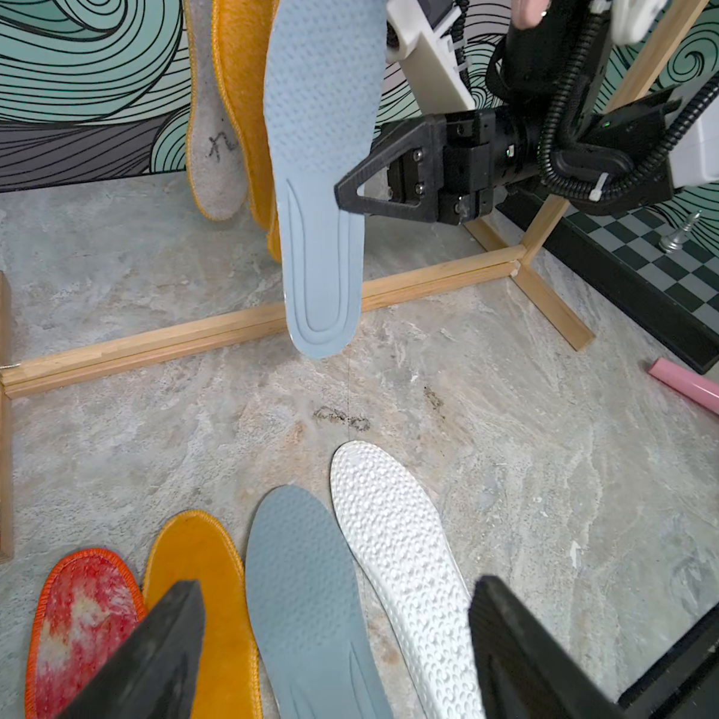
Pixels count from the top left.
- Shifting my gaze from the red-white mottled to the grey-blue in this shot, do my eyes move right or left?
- Right
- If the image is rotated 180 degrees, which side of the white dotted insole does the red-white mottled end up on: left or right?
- Right
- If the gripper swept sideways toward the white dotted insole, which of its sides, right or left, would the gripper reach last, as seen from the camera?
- Right
